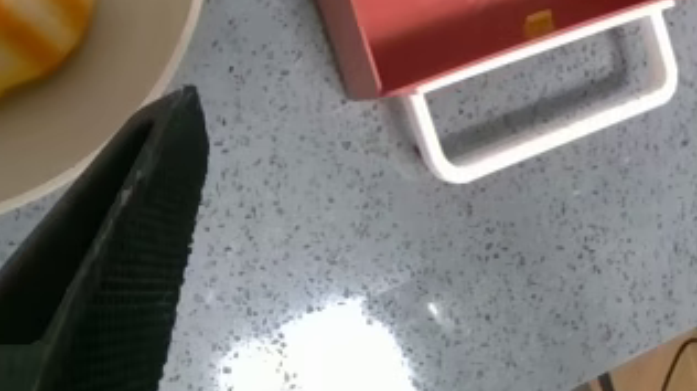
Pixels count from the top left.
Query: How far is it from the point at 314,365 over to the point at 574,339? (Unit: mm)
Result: Close to 148mm.
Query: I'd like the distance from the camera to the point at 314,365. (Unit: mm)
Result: Roughly 369mm from the viewpoint.
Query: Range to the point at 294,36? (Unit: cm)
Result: It's 35.7cm away.
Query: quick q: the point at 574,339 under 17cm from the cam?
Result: No
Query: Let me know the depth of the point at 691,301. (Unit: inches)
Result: That's 16.5in.
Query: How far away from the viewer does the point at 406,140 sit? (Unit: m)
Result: 0.373m.
